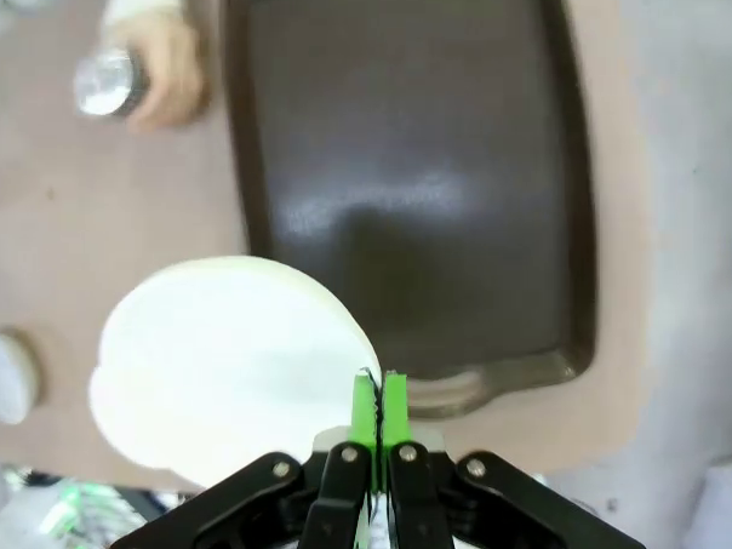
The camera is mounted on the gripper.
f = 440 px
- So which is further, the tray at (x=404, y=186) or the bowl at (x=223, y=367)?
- the tray
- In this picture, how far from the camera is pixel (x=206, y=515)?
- about 8.2 centimeters
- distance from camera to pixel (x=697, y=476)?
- about 138.6 centimeters
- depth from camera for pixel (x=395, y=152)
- about 34.5 centimeters
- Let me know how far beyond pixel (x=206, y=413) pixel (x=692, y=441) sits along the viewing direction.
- about 119.2 centimeters
